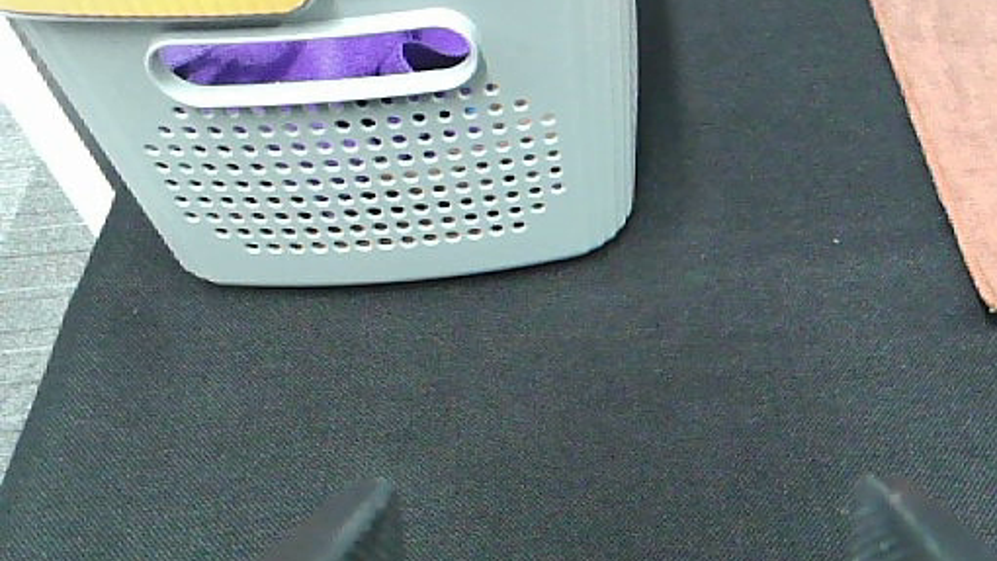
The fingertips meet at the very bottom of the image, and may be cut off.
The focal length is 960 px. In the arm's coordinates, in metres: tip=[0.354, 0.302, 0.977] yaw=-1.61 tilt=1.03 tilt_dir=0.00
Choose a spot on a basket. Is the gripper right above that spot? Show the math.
Basket: pixel (393, 163)
Where the gripper would land: below the image
Gap right in the image ≈ -0.098 m
Gap up in the image ≈ 0.239 m
Image right, in the arm's axes = (cos(yaw), sin(yaw)) = (cos(-1.61), sin(-1.61)) = (-0.039, -0.999)
Image up, in the arm's axes = (-sin(yaw), cos(yaw)) = (0.999, -0.039)
Move = gap right × image right + gap up × image up = -0.098 × (-0.039, -0.999) + 0.239 × (0.999, -0.039) = (0.243, 0.089) m
Target = tip + move = (0.354, 0.302) + (0.243, 0.089) = (0.597, 0.391) m
Distance to move = √(0.243² + 0.089²) = 0.259 m
Lined up (within 0.02 m)? 0.259 ≥ 0.02, so no
